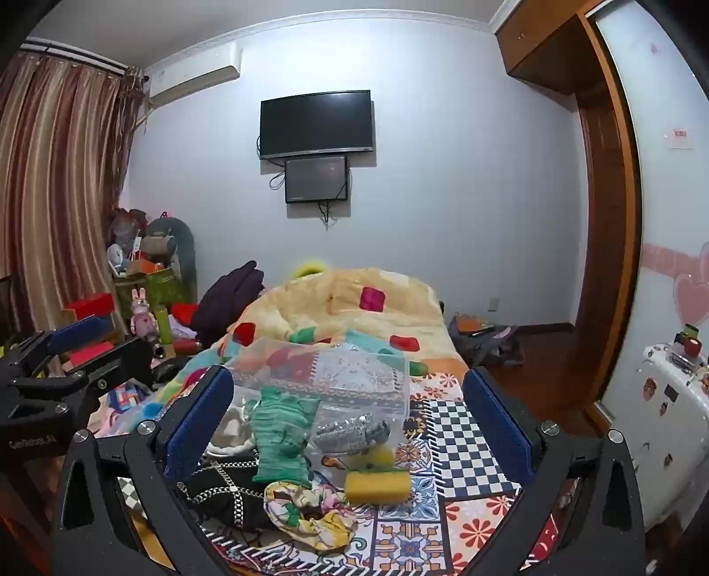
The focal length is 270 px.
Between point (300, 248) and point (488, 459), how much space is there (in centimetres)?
168.6

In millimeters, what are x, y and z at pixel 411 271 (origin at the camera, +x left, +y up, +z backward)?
(-434, 151, -1796)

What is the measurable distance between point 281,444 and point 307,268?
1.61 metres

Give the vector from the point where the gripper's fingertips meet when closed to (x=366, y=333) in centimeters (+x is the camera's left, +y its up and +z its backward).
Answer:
(-5.8, -7.8, -67.0)

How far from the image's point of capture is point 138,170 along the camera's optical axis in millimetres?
1673

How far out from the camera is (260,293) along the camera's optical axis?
1152 mm

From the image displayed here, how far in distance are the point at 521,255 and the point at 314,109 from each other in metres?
1.75

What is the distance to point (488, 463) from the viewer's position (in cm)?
26.4

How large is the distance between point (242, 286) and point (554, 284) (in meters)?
2.19

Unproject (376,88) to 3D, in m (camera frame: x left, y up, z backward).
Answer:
(-0.201, 1.377, -1.447)

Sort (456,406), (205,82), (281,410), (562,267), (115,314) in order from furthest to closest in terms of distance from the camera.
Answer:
(562,267), (205,82), (115,314), (456,406), (281,410)

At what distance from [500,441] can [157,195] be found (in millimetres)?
2446

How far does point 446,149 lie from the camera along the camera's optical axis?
154.0cm

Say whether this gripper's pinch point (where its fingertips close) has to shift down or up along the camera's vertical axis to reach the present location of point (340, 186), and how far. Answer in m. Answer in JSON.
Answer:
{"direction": "up", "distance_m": 0.695}

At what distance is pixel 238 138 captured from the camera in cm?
159.5

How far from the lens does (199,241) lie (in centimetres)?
181.8

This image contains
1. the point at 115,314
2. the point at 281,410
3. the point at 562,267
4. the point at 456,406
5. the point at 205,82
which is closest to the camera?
the point at 281,410

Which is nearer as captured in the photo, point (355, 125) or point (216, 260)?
point (355, 125)

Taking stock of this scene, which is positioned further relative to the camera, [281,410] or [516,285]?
[516,285]

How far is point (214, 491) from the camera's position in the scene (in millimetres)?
183

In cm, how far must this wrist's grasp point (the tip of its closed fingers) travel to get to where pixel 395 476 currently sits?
17.5

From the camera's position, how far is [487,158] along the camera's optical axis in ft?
5.01

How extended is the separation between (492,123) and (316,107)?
1217 mm

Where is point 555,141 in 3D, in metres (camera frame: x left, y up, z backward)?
(-1.630, 1.189, -1.406)

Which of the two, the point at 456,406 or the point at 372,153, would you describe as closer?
the point at 456,406

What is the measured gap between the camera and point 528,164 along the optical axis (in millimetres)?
1496

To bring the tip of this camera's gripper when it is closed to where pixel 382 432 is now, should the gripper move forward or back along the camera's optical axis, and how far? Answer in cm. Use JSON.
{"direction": "forward", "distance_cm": 11.7}
